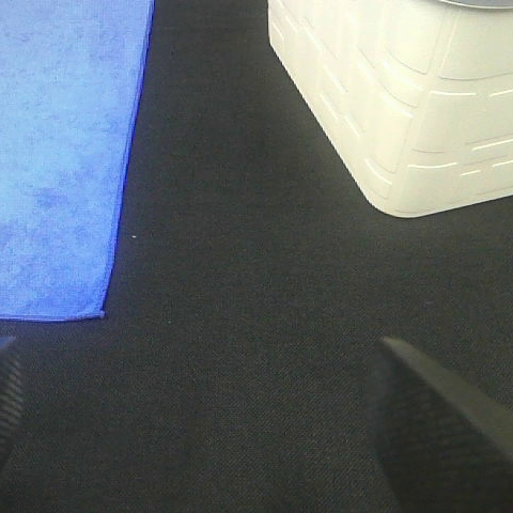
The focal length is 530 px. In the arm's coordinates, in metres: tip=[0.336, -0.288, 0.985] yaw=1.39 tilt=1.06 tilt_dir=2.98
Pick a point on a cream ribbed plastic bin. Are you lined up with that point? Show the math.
Cream ribbed plastic bin: at (420, 88)
Going straight down, the gripper lands: below the image
Error right in the image ~ 0.131 m
Error up in the image ~ 0.211 m
Image right, in the arm's axes = (cos(yaw), sin(yaw)) = (cos(1.39), sin(1.39)) = (0.180, 0.984)
Image up, in the arm's axes = (-sin(yaw), cos(yaw)) = (-0.984, 0.180)
Move = error right * image right + error up * image up = 0.131 * (0.180, 0.984) + 0.211 * (-0.984, 0.180) = (-0.184, 0.167) m
Goal = tip + move = (0.336, -0.288) + (-0.184, 0.167) = (0.152, -0.121) m
Length of the move = sqrt((-0.184)**2 + 0.167**2) = 0.248 m
Lined up (within 0.02 m)? 0.248 >= 0.02, so no
